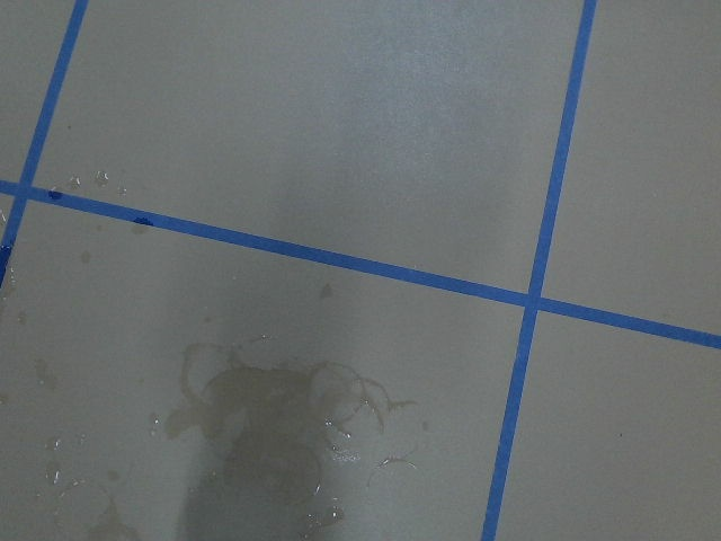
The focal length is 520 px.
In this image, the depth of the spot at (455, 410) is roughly 15.3 in.
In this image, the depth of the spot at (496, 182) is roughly 15.9 in.
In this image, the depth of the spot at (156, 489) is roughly 15.0 in.
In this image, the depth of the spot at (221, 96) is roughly 16.1 in.
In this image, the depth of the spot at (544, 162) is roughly 16.0 in.
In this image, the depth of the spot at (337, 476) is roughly 15.1 in.
